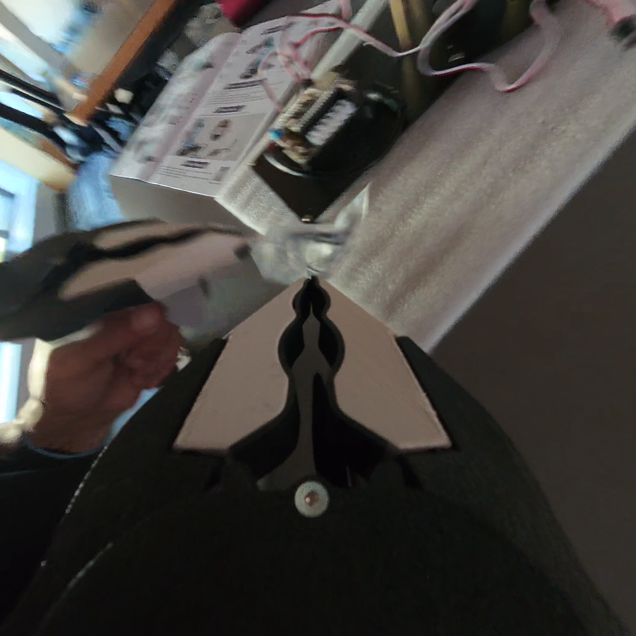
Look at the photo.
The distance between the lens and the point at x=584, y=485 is 11 centimeters.
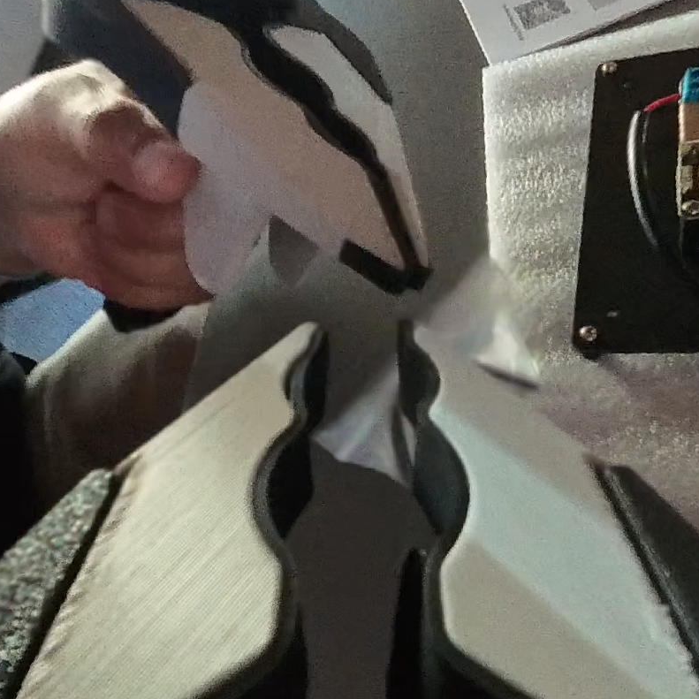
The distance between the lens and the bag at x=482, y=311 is 25 centimeters.
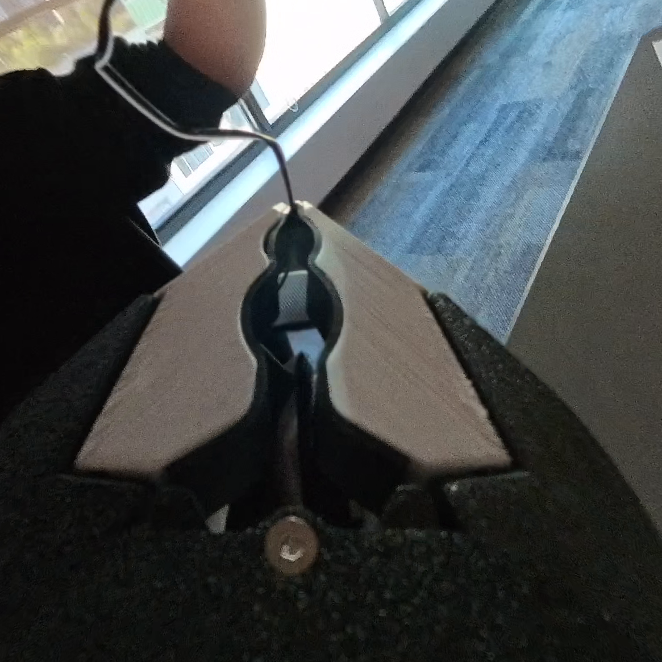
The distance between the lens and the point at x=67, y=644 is 5 centimeters.
